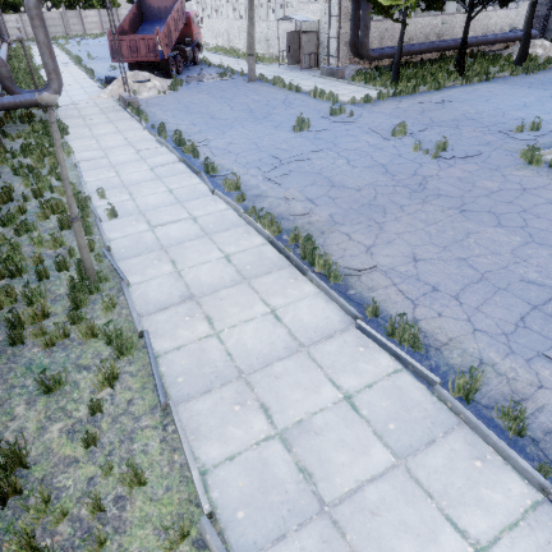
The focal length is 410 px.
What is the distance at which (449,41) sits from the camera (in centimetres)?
2675

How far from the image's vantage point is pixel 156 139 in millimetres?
15110

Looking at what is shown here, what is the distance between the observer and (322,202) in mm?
10166

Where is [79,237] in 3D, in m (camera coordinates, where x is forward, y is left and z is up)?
(7.14, 3.46, 0.70)

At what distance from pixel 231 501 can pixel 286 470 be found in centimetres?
66

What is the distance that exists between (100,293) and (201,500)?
14.6 ft

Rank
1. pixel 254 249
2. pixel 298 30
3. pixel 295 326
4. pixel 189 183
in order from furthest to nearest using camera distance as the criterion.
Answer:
1. pixel 298 30
2. pixel 189 183
3. pixel 254 249
4. pixel 295 326

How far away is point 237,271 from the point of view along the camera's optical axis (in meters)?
7.84

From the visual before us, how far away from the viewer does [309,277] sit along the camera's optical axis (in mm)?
7475

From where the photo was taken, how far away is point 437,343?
20.1 feet

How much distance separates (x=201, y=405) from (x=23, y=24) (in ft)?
259

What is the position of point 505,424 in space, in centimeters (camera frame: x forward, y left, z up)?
(494, -269, -173)

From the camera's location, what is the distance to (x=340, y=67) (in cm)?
2596

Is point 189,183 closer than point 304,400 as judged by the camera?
No

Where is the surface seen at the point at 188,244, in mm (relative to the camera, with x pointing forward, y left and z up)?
(8729, 1882, 694)

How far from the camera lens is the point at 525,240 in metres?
8.34

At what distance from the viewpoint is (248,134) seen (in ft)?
50.0

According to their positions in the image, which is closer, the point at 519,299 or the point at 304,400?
the point at 304,400

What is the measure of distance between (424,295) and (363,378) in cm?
221

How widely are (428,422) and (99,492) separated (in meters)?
3.83

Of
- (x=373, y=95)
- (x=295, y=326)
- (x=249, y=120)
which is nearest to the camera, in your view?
(x=295, y=326)

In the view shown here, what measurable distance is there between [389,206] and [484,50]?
30.1 meters

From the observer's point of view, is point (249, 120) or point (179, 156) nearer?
point (179, 156)
